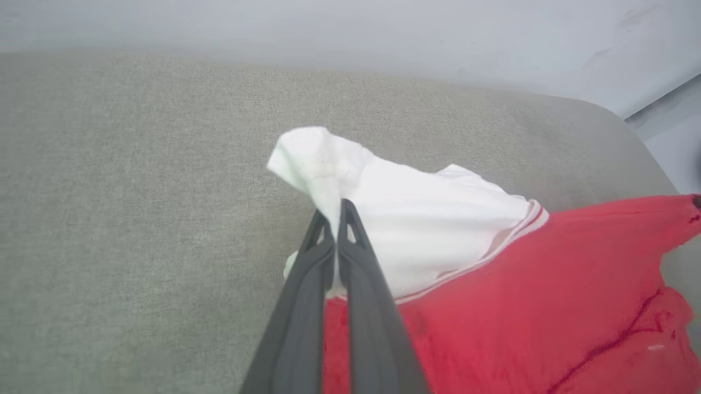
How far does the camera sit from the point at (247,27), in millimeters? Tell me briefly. The camera sees the point at (247,27) at a depth of 429 millimeters.
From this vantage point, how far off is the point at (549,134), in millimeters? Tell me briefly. In this image, the depth of the point at (549,134) is roughly 398 millimeters.
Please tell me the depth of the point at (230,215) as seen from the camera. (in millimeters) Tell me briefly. The point at (230,215) appears at a camera distance of 217 millimeters.
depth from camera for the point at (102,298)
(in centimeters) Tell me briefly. The point at (102,298) has a depth from the camera of 17.0 centimeters.
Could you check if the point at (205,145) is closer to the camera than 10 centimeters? nope
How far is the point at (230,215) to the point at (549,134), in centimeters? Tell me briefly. Taking depth into account, the point at (230,215) and the point at (549,134) are 44.7 centimeters apart.
